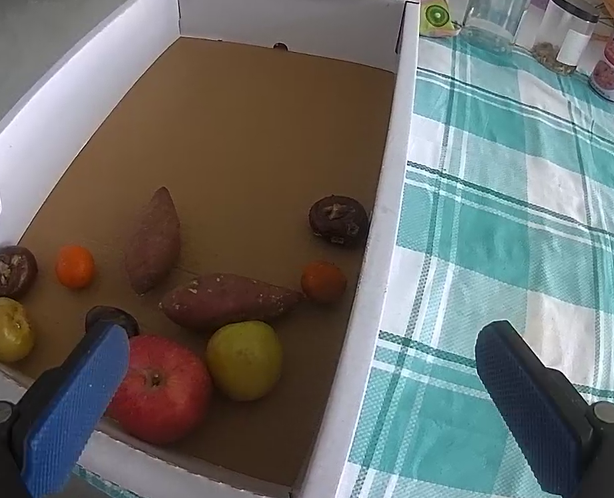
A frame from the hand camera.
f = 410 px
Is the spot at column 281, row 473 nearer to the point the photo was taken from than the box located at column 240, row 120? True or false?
True
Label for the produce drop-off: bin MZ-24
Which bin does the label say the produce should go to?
Bin MZ-24.
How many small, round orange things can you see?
Two.
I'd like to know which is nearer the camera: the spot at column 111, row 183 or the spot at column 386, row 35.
spot at column 111, row 183
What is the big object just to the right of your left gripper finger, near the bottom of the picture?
It is a large, round red fruit.
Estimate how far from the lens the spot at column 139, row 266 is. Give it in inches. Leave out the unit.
10.9
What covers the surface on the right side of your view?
It is covered by a green and white checked cloth.
